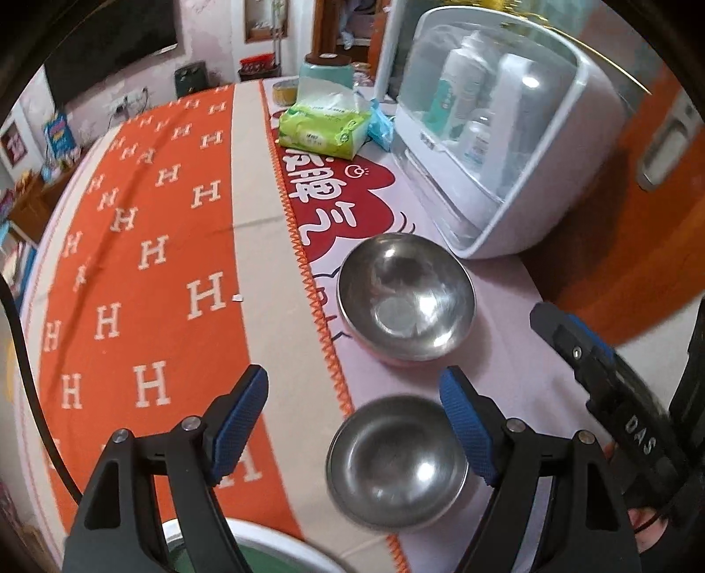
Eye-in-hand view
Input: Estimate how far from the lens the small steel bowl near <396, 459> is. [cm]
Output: 18.1 centimetres
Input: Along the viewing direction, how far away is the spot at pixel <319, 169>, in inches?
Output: 14.1 inches
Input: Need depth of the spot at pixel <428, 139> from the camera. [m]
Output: 0.254 metres
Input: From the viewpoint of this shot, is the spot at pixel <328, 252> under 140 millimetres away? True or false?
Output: false
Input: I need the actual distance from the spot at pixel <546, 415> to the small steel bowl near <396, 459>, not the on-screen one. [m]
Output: 0.200 metres
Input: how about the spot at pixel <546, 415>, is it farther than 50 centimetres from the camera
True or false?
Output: false
